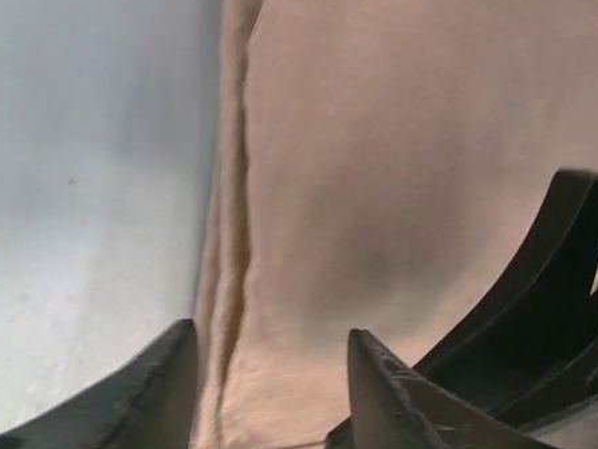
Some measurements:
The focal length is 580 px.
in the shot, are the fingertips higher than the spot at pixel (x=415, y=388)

yes

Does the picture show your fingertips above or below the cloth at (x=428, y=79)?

below

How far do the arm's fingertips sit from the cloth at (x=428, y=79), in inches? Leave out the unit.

4.8

